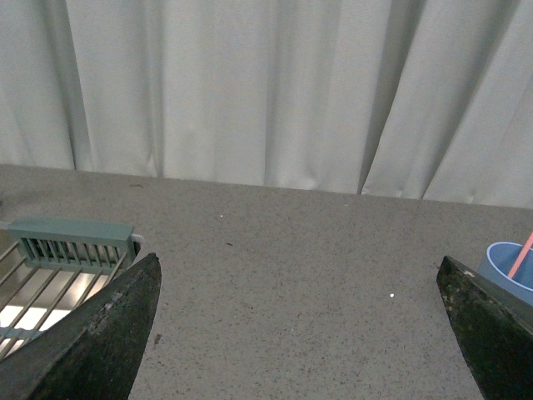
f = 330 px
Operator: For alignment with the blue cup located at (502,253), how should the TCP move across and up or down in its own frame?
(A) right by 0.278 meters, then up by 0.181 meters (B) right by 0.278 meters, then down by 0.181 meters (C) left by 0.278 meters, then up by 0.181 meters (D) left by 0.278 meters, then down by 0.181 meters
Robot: (B) right by 0.278 meters, then down by 0.181 meters
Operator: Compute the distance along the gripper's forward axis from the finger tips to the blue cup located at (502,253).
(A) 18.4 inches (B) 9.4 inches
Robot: (B) 9.4 inches
